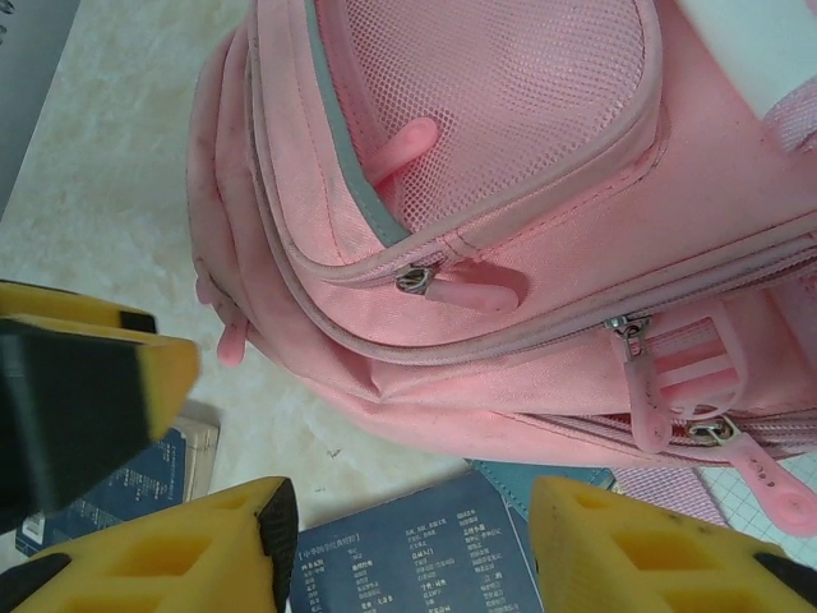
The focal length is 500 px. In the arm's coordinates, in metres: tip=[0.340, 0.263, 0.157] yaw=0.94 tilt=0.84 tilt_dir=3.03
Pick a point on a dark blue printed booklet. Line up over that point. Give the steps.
Dark blue printed booklet: at (409, 562)
Where the gripper would land: (552, 471)
Error right in the picture ≈ -0.077 m
Error up in the picture ≈ -0.044 m
Picture right, in the arm's axes = (cos(yaw), sin(yaw)) = (cos(0.94), sin(0.94)) = (0.590, 0.808)
Picture up, in the arm's axes = (-sin(yaw), cos(yaw)) = (-0.808, 0.590)
Move = error right × picture right + error up × picture up = -0.077 × (0.590, 0.808) + (-0.044) × (-0.808, 0.590) = (-0.010, -0.088) m
Goal = tip + move = (0.340, 0.263) + (-0.010, -0.088) = (0.330, 0.175) m
Distance to move = √((-0.010)² + (-0.088)²) = 0.089 m
Lined up to begin with (within 0.02 m)? 0.089 ≥ 0.02, so no
